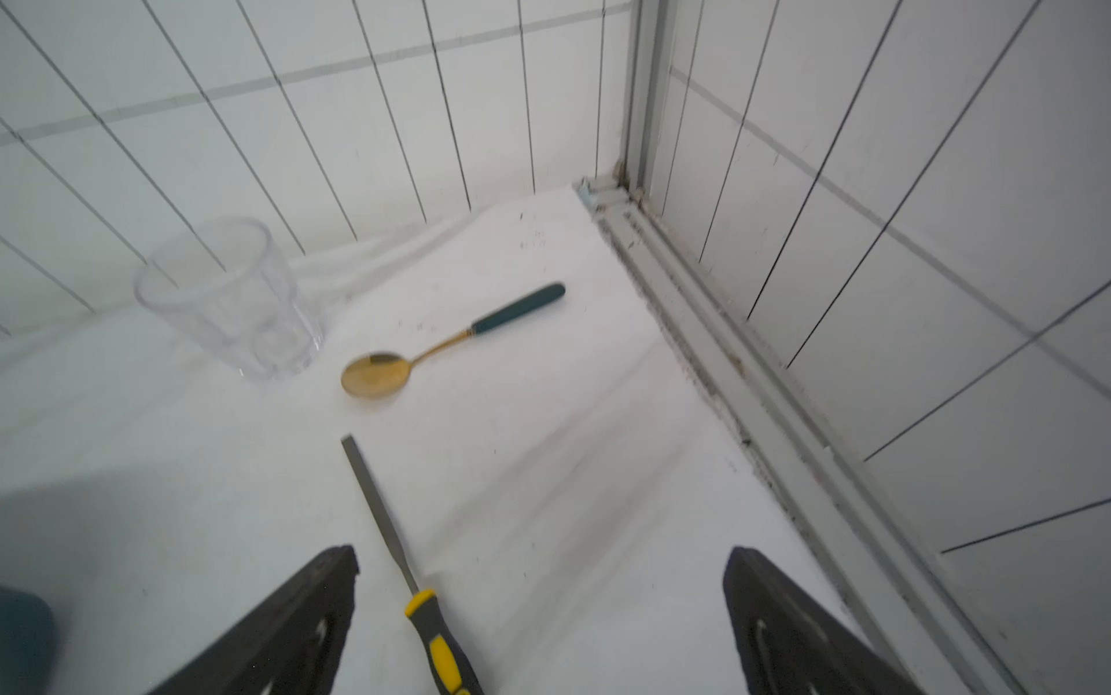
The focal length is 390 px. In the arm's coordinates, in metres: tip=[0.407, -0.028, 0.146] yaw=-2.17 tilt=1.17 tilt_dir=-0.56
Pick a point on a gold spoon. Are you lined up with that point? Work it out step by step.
Gold spoon: at (376, 375)
Spot straight below the gripper: (564, 636)
Error right in the picture ≈ -0.136 m
Error up in the picture ≈ 0.147 m
Picture right, in the arm's axes = (cos(yaw), sin(yaw)) = (cos(-2.17), sin(-2.17)) = (-0.564, -0.826)
Picture up, in the arm's axes = (-sin(yaw), cos(yaw)) = (0.826, -0.564)
Move = error right × picture right + error up × picture up = -0.136 × (-0.564, -0.826) + 0.147 × (0.826, -0.564) = (0.198, 0.029) m
New position = tip + move = (0.407, -0.028) + (0.198, 0.029) = (0.605, 0.001) m
Distance to move = √(0.198² + 0.029²) = 0.200 m
Lined up (within 0.02 m)? 0.200 ≥ 0.02, so no
